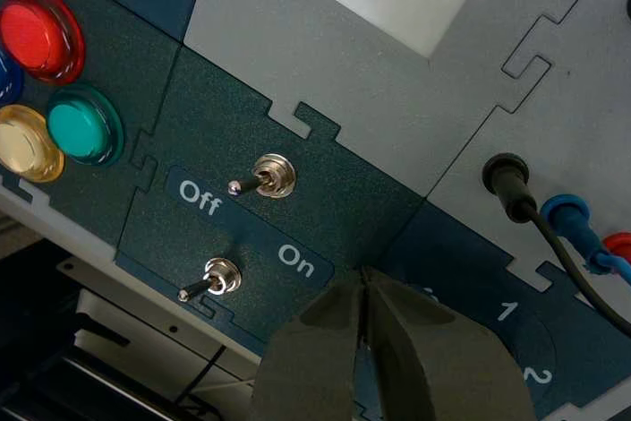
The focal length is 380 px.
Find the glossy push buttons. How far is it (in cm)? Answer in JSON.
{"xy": [41, 40], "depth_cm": 13.3}
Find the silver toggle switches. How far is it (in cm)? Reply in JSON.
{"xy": [274, 175], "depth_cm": 13.4}
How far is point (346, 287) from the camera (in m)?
0.115
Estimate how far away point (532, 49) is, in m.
0.107
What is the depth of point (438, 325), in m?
0.088
